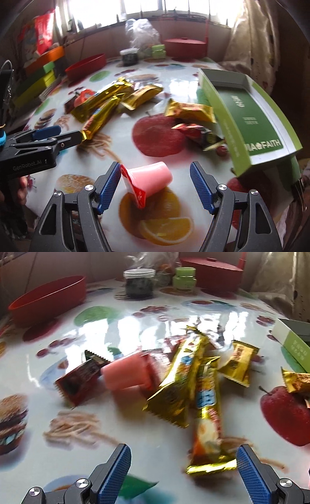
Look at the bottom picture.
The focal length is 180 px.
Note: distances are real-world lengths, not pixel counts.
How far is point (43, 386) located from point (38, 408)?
3.3 centimetres

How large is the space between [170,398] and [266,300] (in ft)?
2.397

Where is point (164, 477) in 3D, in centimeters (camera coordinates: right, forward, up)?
(0.5, 11.9, -7.4)

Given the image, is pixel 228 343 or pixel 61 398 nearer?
pixel 61 398

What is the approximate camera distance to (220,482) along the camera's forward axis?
113 millimetres

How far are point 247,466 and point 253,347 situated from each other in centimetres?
17.8

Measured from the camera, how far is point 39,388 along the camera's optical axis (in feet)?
0.614

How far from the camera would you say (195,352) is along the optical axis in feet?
0.541

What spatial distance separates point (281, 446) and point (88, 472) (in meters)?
0.175

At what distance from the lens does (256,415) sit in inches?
6.14

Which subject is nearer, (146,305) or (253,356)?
(253,356)

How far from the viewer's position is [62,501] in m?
0.061

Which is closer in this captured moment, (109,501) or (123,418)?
(109,501)

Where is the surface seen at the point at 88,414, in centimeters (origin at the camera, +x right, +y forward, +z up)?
(-6.5, 16.2, -3.2)

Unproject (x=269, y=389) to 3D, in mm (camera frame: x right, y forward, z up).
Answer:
(135, 181, -10)

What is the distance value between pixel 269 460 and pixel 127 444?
125 mm

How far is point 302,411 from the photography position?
15.5 cm

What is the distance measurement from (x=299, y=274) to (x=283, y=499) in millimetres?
835

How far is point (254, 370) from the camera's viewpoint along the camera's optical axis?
7.99 inches

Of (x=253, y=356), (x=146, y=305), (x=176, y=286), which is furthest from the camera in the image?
(x=176, y=286)

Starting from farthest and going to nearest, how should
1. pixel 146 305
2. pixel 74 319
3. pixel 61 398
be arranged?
1. pixel 146 305
2. pixel 74 319
3. pixel 61 398

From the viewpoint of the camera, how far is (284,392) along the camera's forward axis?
0.582 ft

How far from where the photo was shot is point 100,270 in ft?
1.725
